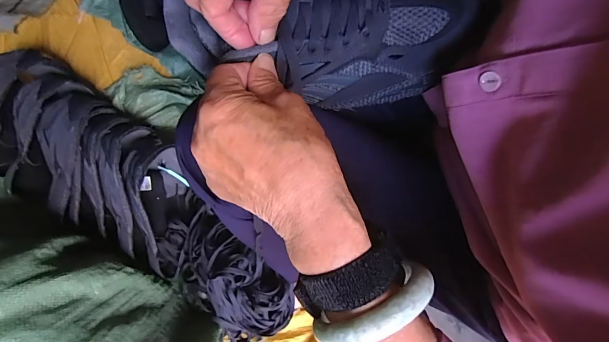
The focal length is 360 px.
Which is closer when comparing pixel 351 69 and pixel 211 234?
pixel 351 69

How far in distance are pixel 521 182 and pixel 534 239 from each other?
0.118 ft

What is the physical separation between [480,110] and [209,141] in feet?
0.585

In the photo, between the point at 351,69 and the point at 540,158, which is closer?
the point at 540,158

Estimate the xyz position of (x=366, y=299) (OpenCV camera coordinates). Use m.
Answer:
(0.030, 0.064, 0.183)

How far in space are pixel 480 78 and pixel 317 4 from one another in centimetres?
12.3

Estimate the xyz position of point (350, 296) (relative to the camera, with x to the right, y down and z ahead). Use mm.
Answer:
(22, 62, 183)

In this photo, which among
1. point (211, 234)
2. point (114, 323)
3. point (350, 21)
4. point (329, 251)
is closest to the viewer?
point (329, 251)

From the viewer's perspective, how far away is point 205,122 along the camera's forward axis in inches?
8.04

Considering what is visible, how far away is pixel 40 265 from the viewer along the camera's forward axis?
42.4cm

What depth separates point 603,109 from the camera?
18.5cm

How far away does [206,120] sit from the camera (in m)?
0.203

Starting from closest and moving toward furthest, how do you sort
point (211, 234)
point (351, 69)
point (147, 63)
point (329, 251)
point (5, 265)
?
point (329, 251) < point (351, 69) < point (5, 265) < point (211, 234) < point (147, 63)

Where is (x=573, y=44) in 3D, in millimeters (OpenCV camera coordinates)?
(144, -68, 199)

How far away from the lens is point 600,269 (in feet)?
0.558

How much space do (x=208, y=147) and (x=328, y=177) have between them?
7.3 centimetres

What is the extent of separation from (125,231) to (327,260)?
0.481m

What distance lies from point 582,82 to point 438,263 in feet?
0.556

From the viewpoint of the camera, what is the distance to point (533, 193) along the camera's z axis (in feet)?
0.684

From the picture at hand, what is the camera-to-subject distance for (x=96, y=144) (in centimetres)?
57.0

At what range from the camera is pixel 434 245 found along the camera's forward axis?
31.0 centimetres

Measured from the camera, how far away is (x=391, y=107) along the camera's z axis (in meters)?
0.333
